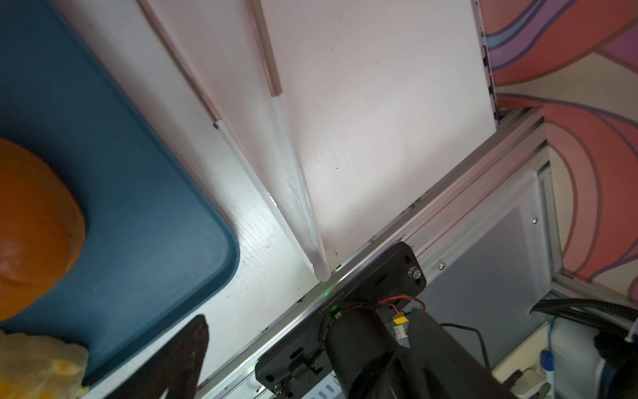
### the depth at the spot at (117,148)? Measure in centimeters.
Looks like 14.5 centimeters.

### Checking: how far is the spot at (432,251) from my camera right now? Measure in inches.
Roughly 10.0 inches from the viewpoint.

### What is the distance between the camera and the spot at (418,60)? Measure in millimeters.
195 millimeters, roughly.

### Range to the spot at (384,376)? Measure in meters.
Maybe 0.132 meters.

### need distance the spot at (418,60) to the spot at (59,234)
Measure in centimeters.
approx 27.7 centimeters

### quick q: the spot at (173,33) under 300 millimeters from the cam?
Yes.

